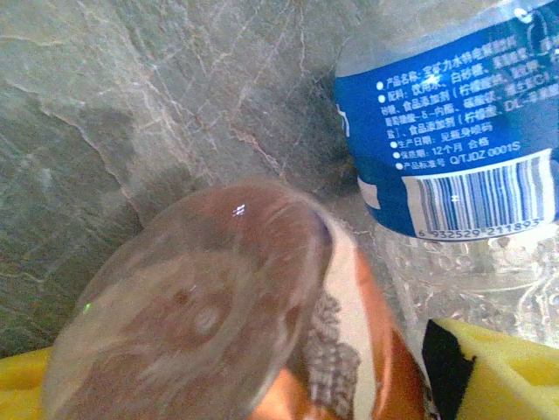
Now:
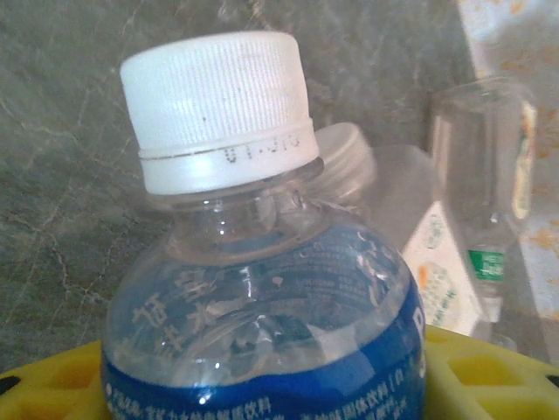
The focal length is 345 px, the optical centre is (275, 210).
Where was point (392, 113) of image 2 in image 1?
out of view
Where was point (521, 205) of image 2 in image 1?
out of view
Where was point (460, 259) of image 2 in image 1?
out of view
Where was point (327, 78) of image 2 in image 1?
out of view
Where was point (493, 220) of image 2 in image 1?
out of view
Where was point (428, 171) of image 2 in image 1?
out of view
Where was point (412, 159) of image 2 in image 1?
out of view
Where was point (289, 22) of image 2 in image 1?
out of view
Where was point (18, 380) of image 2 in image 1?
on the gripper
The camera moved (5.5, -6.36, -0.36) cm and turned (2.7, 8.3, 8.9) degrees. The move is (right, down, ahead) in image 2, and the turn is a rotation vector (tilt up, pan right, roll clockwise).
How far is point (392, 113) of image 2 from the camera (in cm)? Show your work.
Same point in image 1: out of view, so can't triangulate
Depth ~ 23.1 cm
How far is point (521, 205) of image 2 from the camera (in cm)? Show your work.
Same point in image 1: out of view, so can't triangulate
Depth ~ 22.6 cm
